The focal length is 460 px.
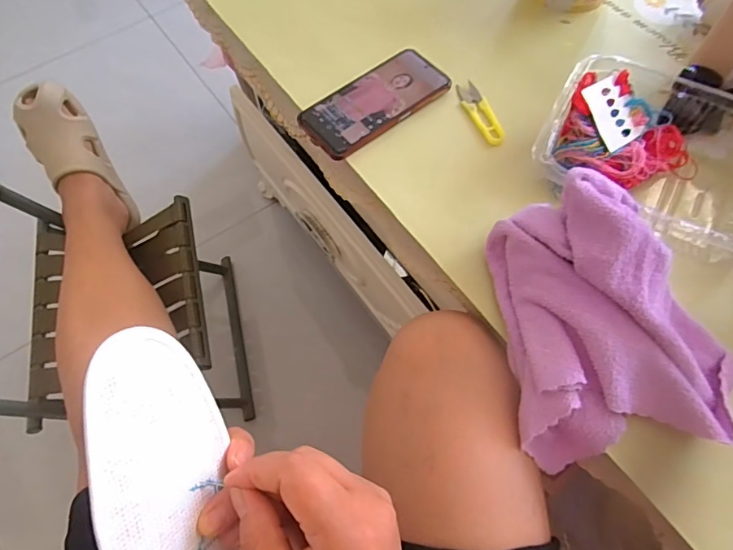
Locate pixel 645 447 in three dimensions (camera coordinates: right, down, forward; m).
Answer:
(0.227, 0.141, 0.381)

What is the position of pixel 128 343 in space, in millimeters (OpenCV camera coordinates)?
(-109, 32, 208)

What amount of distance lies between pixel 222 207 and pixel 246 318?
0.950ft

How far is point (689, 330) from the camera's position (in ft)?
1.28

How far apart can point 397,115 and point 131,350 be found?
0.39 m

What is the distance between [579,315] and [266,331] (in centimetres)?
95.9

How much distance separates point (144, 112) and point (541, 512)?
1.28 meters

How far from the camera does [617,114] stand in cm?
46.3

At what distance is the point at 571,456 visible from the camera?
397mm

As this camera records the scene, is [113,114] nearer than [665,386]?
No

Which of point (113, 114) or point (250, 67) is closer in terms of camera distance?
point (250, 67)

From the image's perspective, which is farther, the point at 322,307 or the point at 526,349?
the point at 322,307

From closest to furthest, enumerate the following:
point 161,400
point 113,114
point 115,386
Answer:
point 115,386 → point 161,400 → point 113,114

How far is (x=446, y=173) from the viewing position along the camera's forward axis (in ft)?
1.61

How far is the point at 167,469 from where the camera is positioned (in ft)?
0.72

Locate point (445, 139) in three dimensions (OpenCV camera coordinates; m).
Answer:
(0.084, -0.145, 0.508)

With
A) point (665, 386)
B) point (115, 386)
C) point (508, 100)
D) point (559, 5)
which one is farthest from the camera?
point (559, 5)

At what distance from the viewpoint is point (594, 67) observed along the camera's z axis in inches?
18.41

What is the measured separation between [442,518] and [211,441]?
20.1 centimetres

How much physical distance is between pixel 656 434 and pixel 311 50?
54.4cm

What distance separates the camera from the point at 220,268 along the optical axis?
963mm

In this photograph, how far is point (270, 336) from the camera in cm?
121.0

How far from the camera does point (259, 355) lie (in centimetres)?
118.2
